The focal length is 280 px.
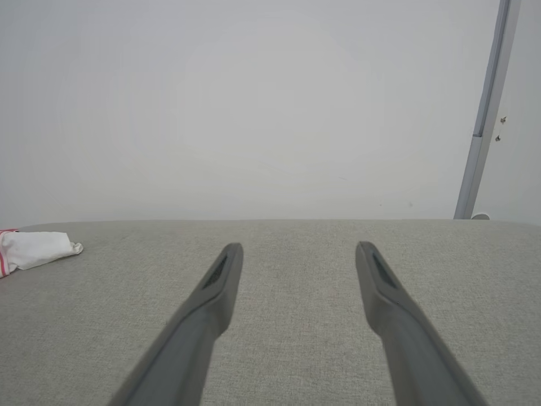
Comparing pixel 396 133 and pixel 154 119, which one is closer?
pixel 396 133

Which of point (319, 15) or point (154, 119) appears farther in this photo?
point (154, 119)

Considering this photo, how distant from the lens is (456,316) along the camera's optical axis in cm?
26.2

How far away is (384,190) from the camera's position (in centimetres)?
59.9

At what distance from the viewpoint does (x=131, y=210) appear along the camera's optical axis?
28.57 inches

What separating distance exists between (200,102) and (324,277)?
1.428ft

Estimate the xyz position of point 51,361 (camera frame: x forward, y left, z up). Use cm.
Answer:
(28.0, 21.3, -15.3)

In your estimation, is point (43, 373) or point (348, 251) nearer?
point (43, 373)

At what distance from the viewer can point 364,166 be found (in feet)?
1.911

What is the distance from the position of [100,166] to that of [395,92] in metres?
0.671

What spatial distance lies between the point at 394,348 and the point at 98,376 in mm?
292

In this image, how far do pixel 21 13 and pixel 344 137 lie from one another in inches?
26.99

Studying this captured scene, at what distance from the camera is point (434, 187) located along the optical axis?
576 millimetres

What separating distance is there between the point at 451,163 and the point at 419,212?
125mm

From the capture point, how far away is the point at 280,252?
0.386m

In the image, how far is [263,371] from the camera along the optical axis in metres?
0.240

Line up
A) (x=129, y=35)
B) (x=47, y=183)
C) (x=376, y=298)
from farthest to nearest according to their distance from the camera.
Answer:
1. (x=47, y=183)
2. (x=129, y=35)
3. (x=376, y=298)

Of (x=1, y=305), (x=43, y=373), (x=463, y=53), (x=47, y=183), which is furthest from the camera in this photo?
(x=47, y=183)

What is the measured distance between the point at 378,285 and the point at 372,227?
375mm

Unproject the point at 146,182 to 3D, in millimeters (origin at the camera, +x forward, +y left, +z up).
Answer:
(684, 289, 48)

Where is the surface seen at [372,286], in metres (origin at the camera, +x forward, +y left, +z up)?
(0.083, -0.031, -0.026)

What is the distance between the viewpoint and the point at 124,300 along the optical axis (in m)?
0.338

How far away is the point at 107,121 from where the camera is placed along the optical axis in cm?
63.1
